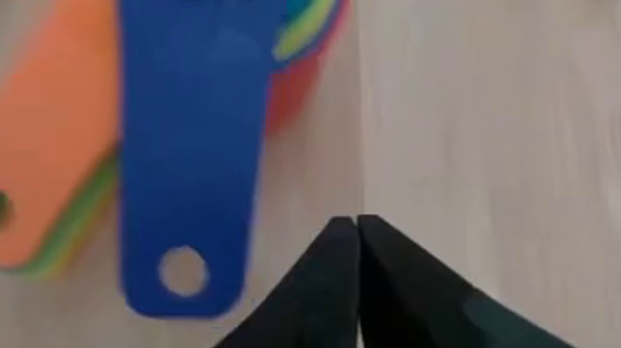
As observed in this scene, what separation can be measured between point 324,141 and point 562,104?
0.101 meters

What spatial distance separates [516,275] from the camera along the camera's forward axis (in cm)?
20.5

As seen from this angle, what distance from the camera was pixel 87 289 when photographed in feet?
0.597

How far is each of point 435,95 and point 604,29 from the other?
0.090 meters

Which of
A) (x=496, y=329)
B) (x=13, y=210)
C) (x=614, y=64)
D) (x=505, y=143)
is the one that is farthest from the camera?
(x=614, y=64)

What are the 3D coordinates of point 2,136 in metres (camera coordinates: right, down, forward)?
(-0.073, -0.009, 0.132)

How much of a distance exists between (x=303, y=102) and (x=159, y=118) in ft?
0.281

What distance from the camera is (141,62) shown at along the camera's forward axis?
0.443 ft

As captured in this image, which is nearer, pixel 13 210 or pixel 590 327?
pixel 13 210

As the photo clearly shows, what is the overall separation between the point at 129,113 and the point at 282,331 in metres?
0.084

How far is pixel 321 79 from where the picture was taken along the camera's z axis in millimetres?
222

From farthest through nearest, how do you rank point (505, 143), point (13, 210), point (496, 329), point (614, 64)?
point (614, 64) → point (505, 143) → point (13, 210) → point (496, 329)

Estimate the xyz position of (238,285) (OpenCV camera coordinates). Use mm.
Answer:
(-16, 25, 130)

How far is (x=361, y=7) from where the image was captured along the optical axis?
0.237 m

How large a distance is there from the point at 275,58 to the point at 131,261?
0.195 feet

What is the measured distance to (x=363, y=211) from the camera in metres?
0.205

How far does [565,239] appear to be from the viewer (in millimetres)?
213

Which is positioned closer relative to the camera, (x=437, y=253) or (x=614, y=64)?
(x=437, y=253)

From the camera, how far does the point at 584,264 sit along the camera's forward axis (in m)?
0.210

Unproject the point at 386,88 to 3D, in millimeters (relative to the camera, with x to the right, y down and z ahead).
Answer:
(30, -34, 224)

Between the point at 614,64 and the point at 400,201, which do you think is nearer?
the point at 400,201

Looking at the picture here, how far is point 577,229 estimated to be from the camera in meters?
0.215

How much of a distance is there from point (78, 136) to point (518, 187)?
15.8 cm
